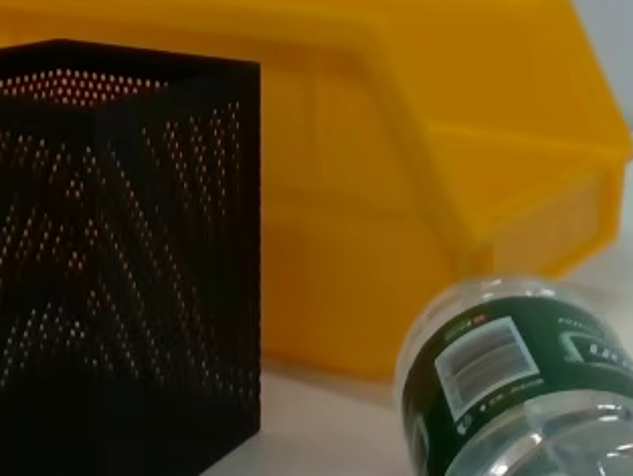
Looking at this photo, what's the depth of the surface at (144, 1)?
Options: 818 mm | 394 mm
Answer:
394 mm
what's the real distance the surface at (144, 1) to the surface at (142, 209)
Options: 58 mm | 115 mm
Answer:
115 mm
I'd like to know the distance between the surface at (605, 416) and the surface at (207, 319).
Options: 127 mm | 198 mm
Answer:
127 mm
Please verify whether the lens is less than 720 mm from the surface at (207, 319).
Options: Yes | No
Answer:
Yes
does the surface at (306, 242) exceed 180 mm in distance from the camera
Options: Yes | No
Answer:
Yes
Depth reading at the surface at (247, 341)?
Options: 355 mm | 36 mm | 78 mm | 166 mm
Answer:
355 mm
